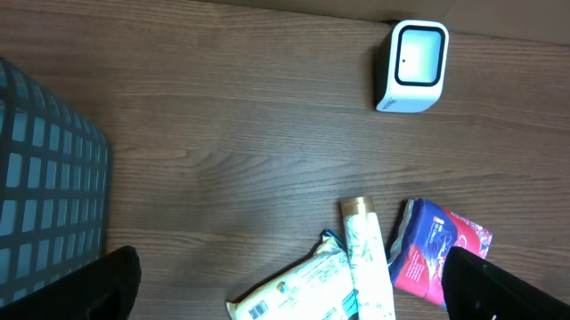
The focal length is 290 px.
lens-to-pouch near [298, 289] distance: 0.397 m
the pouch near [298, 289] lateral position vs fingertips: right by 0.017 m
